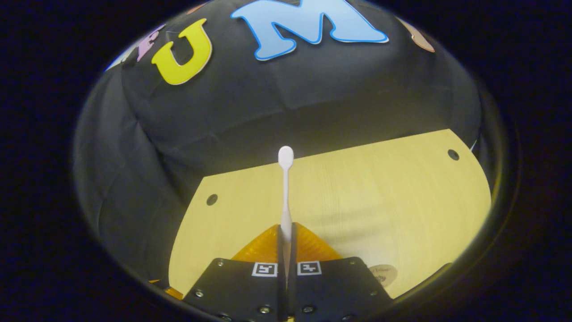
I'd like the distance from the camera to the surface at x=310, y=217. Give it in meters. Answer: Looks like 0.286m.
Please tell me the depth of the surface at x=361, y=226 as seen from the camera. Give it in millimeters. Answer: Its depth is about 226mm.
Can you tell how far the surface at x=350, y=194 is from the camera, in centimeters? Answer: 28.7cm or so.
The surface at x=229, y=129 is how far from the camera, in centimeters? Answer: It's about 43.2cm away.
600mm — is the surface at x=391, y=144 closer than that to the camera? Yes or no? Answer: yes
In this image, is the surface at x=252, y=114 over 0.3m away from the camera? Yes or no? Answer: yes
